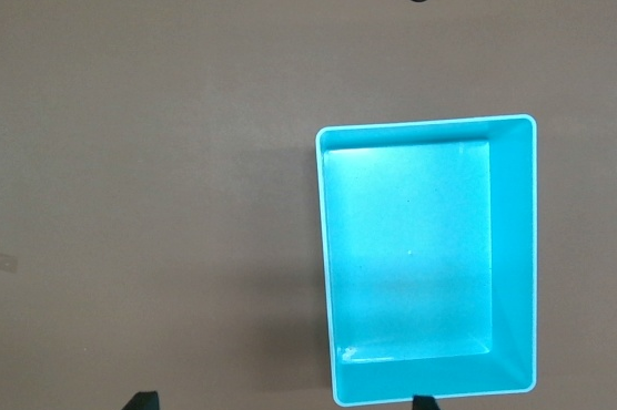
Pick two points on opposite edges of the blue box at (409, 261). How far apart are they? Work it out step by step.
True size ≈ 25.2 cm
Endpoints: (325, 267), (535, 253)
Size in pixels = sqrt((535 - 325)^2 + (267 - 253)^2) = 210 px
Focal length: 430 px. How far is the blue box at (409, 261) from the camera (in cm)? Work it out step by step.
Distance = focal length * true size / size in pixels = 430 * 25.2 / 210 = 51.6 cm
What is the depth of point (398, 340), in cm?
59.6
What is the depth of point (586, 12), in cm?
54.6
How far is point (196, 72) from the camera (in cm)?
54.8
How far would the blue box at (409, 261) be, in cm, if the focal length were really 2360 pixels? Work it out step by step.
Distance = focal length * true size / size in pixels = 2360 * 25.2 / 210 = 283.2 cm
